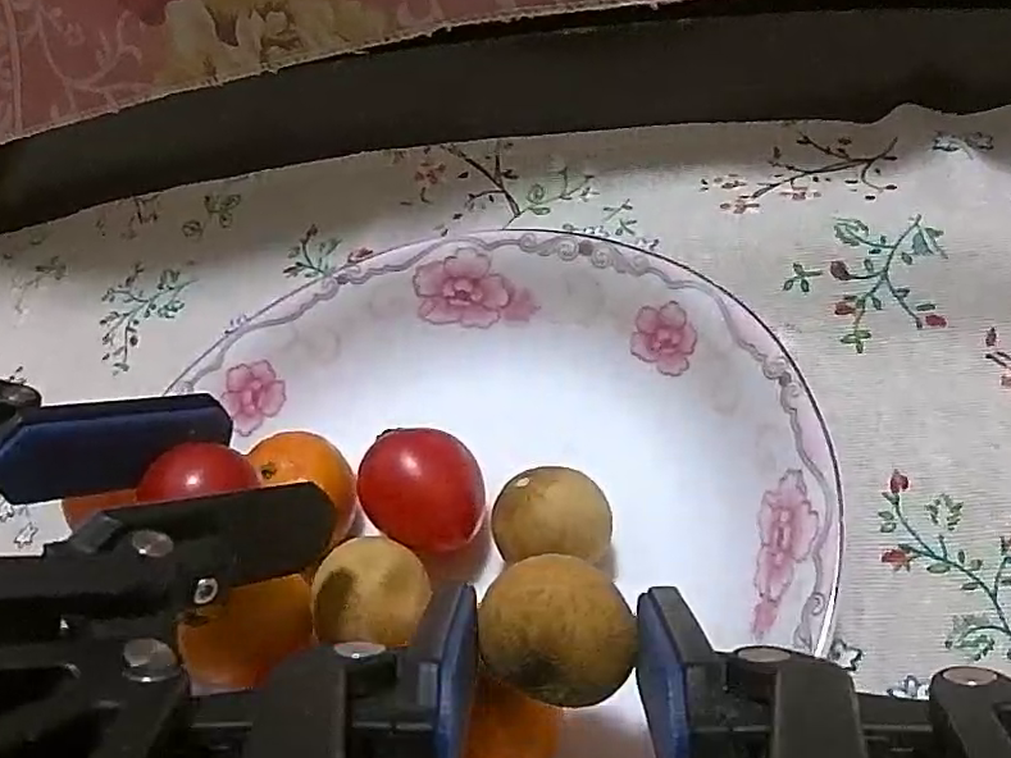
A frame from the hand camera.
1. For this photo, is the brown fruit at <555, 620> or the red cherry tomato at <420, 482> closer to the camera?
the brown fruit
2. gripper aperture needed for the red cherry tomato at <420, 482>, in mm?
roughly 28mm
